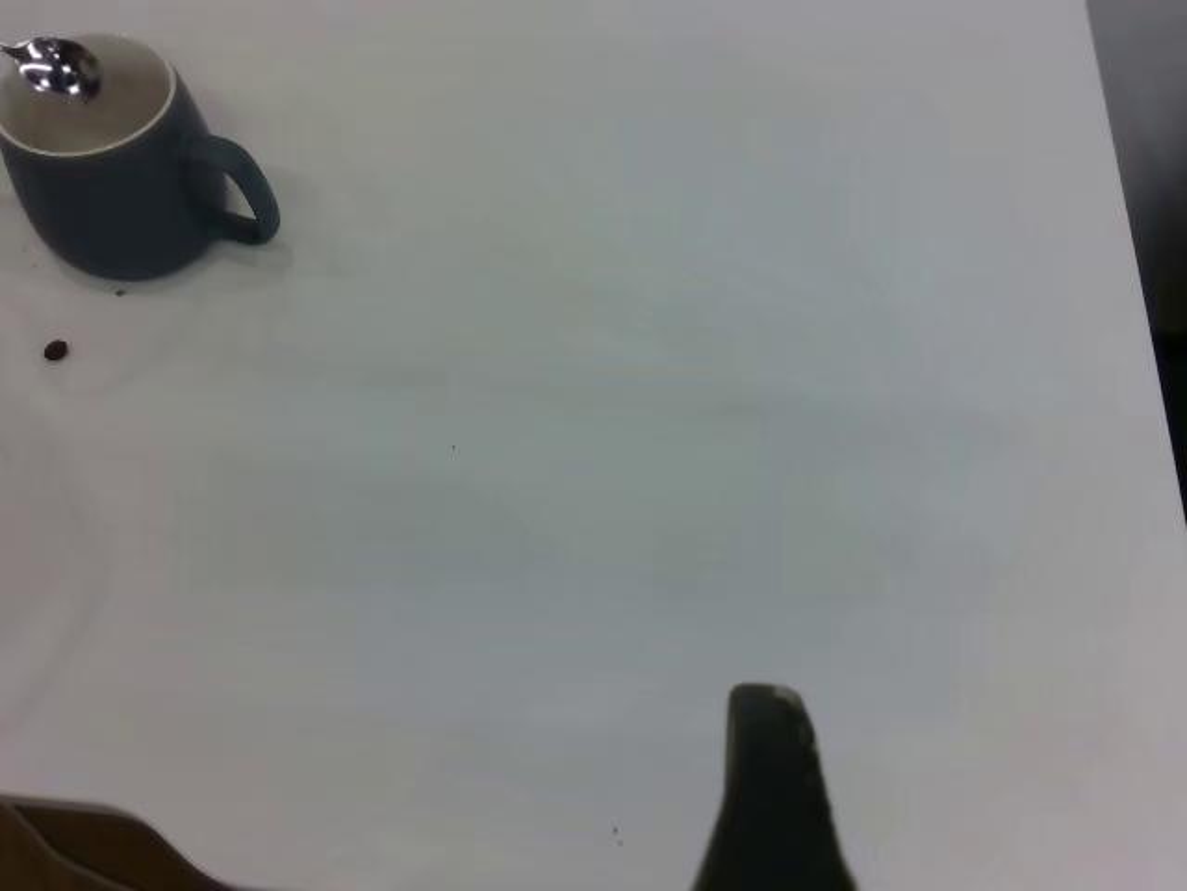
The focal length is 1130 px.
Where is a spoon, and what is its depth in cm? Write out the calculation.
Pixel: (60, 65)
Edge pixels: (44, 89), (56, 39)
Apparent span = sqrt((56 - 44)**2 + (89 - 39)**2) = 51 px
True span ~ 2.2 cm
Distance from the camera = focal length * true span / apparent span = 1130 * 2.2 / 51 = 48.7 cm
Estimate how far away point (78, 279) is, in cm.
55.6
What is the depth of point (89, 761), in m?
0.447
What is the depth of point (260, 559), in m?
0.490
